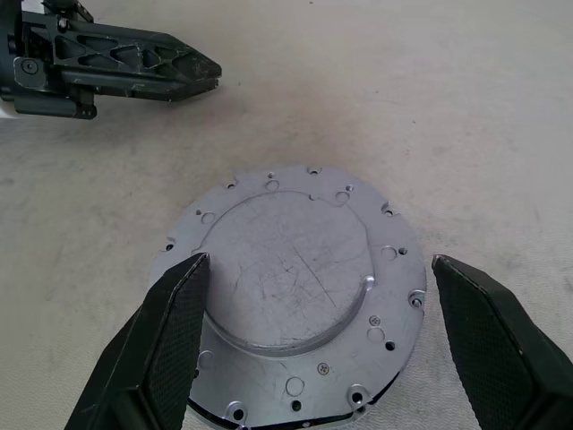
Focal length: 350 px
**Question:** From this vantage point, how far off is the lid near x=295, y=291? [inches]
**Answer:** 4.0 in

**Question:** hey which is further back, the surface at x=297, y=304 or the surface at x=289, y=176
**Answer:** the surface at x=289, y=176

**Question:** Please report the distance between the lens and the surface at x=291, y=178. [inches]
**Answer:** 5.1 in

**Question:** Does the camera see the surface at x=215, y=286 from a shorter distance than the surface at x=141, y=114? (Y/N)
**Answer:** Y

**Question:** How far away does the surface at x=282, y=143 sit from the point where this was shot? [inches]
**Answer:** 7.9 in

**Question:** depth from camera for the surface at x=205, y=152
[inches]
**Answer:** 8.0 in

